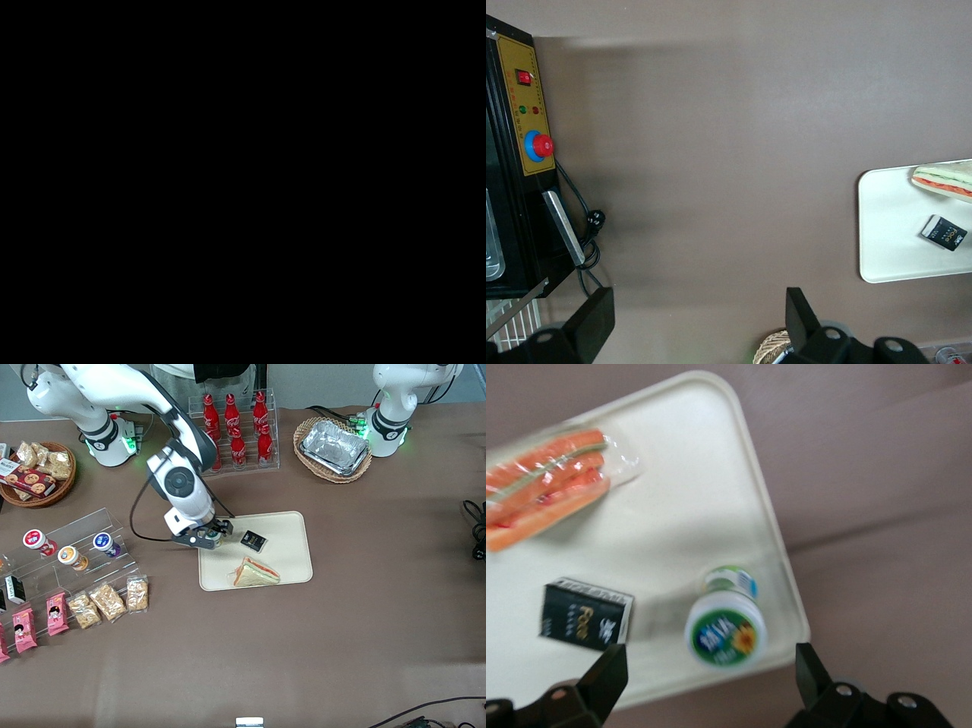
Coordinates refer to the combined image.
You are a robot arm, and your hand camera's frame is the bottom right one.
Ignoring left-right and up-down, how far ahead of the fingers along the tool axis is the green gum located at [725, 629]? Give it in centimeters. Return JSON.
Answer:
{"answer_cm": 3.8}
